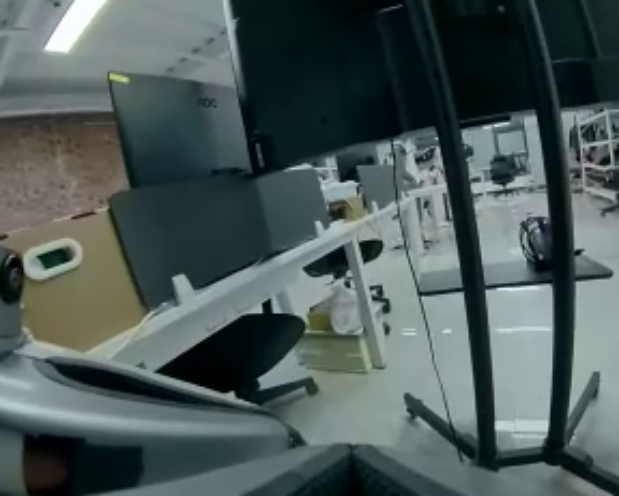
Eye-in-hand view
Measure the point at (327, 217) to the stand at pixel (463, 205), straight line. Use meters.
0.7 m.
Tell me how far into the scene the point at (327, 217) sits, measured from the camera. Use meters.
1.2 m.
Does the point at (274, 331) or the stand at pixel (463, 205) sit farther from the camera?
The point at (274, 331).
